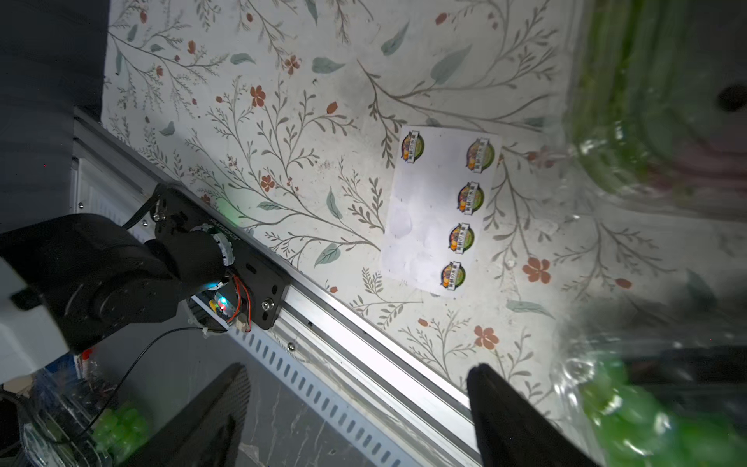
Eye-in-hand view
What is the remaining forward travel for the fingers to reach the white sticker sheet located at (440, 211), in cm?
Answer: Roughly 12.7 centimetres
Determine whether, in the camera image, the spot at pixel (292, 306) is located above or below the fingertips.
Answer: Above
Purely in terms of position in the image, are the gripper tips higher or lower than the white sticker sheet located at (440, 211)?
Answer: Lower
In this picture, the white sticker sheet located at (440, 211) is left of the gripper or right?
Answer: Right
